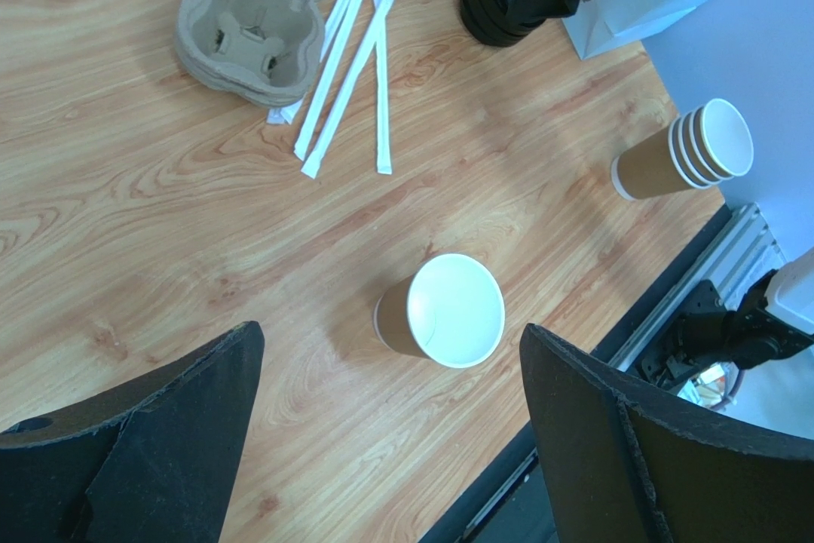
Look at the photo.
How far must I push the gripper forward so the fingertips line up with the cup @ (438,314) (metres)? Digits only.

0.178

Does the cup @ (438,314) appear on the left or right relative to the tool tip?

right

